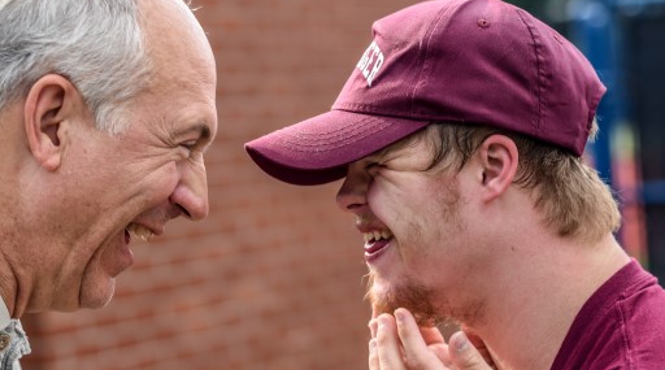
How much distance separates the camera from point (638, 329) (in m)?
2.58

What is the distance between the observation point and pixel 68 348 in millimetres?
5072

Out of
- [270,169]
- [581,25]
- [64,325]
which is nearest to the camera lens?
[270,169]

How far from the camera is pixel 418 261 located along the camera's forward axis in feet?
9.35

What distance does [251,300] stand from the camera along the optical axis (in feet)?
20.6

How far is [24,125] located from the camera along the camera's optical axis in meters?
2.48

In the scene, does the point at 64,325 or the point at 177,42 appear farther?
the point at 64,325

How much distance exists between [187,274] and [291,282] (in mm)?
918

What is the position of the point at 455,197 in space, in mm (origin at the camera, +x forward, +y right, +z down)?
(2825, 253, 27)

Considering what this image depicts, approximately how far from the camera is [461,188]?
9.28 ft

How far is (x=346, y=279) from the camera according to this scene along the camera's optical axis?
716 cm

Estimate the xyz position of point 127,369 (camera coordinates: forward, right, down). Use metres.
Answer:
(5.44, -0.81, 0.73)

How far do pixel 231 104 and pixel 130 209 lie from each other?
139 inches

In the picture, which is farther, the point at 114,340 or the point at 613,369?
the point at 114,340

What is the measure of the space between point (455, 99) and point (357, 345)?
4.60 metres

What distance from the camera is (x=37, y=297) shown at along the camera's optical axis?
2.66m

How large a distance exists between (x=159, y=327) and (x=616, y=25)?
11.0ft

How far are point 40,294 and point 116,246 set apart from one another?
0.18 metres

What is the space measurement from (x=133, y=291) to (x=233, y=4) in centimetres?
149

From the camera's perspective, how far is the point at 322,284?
6921 millimetres

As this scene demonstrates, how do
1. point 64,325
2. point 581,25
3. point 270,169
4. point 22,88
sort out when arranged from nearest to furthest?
point 22,88 < point 270,169 < point 64,325 < point 581,25

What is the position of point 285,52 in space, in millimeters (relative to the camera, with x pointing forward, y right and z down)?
(6656, -230, -643)

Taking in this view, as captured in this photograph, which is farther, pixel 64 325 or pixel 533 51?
pixel 64 325
